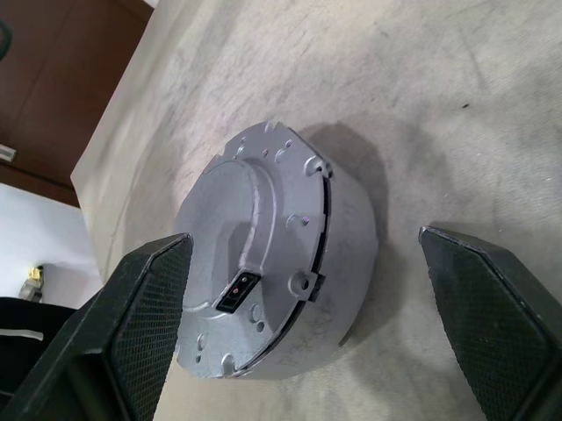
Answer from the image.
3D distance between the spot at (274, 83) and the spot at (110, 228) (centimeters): 23.6
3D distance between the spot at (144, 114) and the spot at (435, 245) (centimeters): 38.8
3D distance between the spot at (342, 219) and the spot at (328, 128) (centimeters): 7.0
